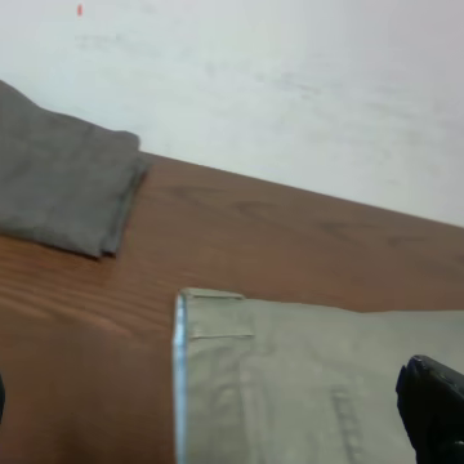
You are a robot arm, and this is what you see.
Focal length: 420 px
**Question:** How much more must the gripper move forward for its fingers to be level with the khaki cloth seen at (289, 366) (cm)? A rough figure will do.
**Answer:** 18

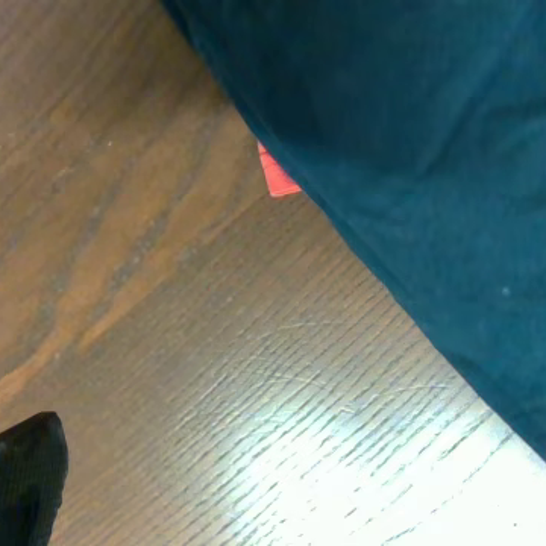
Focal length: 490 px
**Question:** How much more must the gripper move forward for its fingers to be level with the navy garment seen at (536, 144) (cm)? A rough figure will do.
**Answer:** 13

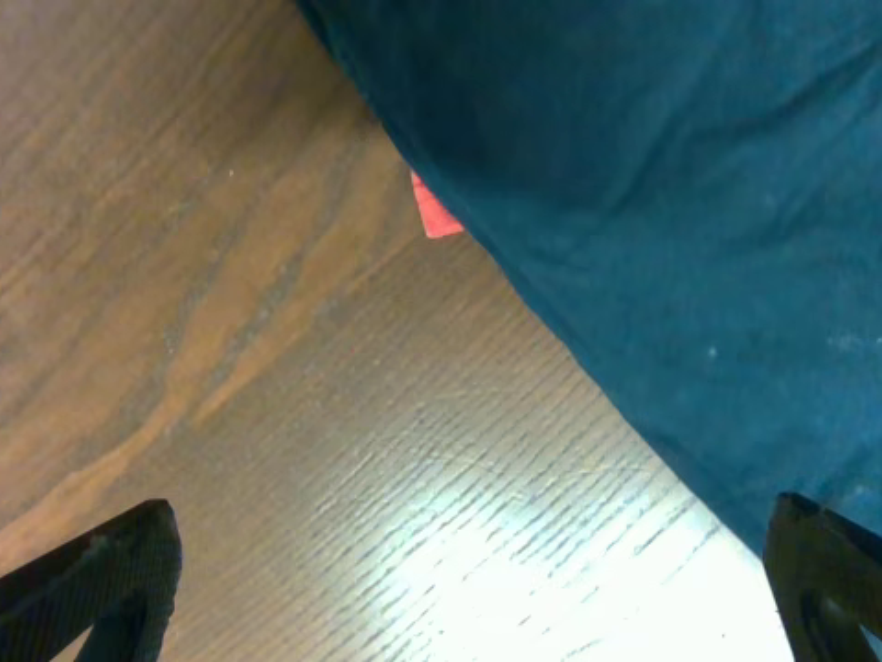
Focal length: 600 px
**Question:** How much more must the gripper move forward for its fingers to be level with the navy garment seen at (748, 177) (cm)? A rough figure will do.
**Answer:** 13

